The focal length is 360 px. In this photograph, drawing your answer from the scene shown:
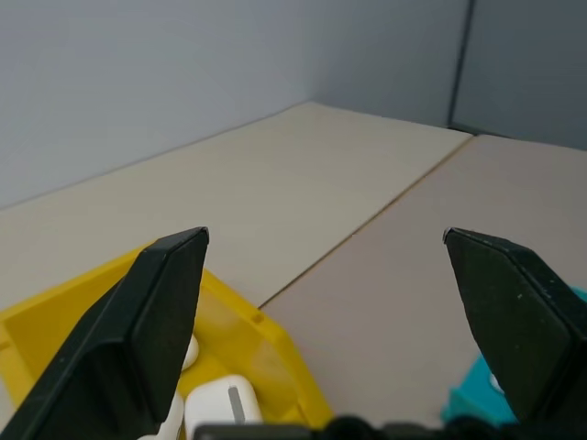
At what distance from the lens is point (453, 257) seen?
9.7 centimetres

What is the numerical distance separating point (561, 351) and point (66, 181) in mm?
586

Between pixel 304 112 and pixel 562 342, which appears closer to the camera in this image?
pixel 562 342

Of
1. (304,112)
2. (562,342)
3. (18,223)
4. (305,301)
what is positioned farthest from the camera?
(304,112)

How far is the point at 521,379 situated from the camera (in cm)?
7.1

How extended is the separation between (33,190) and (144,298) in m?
0.529

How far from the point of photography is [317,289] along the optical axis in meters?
0.333

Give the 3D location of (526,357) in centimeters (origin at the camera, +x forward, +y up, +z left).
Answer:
(7.0, -2.7, -4.5)

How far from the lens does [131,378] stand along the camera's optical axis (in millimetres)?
62

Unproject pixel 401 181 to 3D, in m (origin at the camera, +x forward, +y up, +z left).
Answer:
(0.509, 0.056, -0.152)

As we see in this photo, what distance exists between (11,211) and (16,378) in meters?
0.404

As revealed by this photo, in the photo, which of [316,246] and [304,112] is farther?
[304,112]

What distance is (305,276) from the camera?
34.9cm

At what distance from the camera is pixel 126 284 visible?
6.9 centimetres

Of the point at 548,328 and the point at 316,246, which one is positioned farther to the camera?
the point at 316,246

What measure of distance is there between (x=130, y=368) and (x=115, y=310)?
1.0 centimetres

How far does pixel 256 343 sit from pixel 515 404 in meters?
0.149

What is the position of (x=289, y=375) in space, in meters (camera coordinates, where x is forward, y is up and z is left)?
(0.188, -0.080, 0.002)

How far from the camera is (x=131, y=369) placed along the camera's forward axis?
0.061 m

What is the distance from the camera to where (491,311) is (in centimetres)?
8.2

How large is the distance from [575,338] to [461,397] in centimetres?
18.0

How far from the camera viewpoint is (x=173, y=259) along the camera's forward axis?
7.7 centimetres

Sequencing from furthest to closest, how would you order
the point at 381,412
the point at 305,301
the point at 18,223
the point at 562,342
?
the point at 18,223, the point at 305,301, the point at 381,412, the point at 562,342
